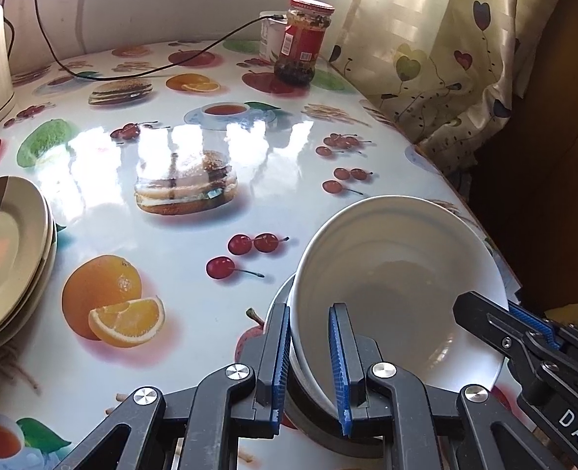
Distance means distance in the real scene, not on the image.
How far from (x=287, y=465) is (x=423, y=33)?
2.078ft

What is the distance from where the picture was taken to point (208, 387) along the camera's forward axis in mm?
72

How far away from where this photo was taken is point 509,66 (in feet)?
1.25

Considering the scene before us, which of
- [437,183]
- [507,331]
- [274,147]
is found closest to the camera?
[507,331]

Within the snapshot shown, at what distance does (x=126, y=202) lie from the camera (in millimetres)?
232

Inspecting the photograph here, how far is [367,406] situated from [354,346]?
24mm

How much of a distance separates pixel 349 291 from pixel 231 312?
87mm

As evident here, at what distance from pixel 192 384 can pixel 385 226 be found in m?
0.15

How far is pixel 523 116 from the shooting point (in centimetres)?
69.4

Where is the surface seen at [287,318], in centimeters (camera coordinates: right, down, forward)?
(-0.1, 3.1, 11.1)

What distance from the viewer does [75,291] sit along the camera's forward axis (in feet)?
0.58

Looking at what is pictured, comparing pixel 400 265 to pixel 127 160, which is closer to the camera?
pixel 400 265

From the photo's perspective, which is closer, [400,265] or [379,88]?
[400,265]

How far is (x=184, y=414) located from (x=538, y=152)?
3.481 ft

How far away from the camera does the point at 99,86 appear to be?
1.120 feet

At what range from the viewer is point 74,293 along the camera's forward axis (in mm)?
175

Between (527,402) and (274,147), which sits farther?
(274,147)

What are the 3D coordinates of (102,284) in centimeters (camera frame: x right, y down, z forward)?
(-13.4, 3.5, 18.5)

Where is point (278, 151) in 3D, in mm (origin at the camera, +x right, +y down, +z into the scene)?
(-12, -88, 313)

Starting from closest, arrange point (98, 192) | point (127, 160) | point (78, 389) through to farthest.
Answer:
1. point (78, 389)
2. point (98, 192)
3. point (127, 160)

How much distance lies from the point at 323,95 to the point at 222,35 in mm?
293

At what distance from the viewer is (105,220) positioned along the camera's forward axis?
0.713 feet

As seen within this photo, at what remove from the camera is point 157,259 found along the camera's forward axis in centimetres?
20.9
